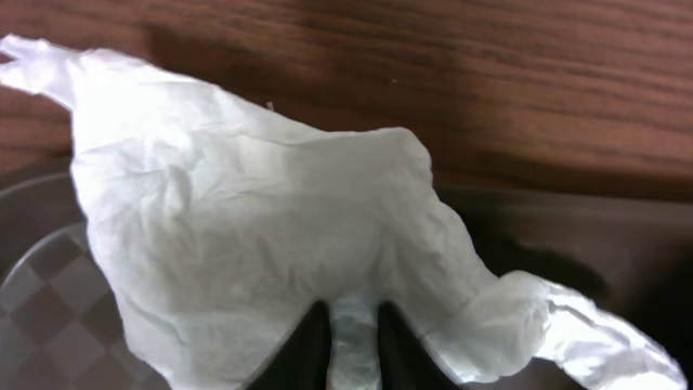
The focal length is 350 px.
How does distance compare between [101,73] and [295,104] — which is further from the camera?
[295,104]

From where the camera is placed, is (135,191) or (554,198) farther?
(554,198)

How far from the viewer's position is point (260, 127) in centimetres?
8.2

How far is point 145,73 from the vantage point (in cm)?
8.3

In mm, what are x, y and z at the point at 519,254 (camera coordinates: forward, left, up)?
(113, -55, -19)

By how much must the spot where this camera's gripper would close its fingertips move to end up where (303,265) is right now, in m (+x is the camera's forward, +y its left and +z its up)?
(-0.011, 0.010, 0.017)

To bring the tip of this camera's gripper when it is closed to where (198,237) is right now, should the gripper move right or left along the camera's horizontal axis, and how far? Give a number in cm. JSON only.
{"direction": "left", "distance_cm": 3.4}

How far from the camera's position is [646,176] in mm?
122

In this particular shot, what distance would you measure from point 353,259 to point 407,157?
2.8 cm

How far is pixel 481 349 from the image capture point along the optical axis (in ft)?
0.284

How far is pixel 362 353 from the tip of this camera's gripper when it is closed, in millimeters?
11

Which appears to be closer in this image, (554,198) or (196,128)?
(196,128)

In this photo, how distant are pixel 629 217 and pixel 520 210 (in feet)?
0.132

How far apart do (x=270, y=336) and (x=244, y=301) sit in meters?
0.011

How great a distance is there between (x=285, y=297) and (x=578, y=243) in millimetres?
97

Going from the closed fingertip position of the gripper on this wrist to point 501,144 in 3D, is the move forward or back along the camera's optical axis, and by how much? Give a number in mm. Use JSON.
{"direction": "forward", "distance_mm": 21}

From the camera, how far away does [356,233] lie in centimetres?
8.5

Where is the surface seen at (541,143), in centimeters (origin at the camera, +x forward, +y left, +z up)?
(11.8, -6.5, 1.8)

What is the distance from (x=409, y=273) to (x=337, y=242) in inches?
0.77

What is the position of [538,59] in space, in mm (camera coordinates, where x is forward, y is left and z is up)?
(119, -64, 46)

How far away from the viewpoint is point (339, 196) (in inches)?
3.28

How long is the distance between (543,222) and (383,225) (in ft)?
0.204

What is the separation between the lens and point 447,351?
0.290 feet

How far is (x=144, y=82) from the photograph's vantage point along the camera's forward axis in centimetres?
8.2

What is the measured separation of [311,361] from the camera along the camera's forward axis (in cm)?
6.9
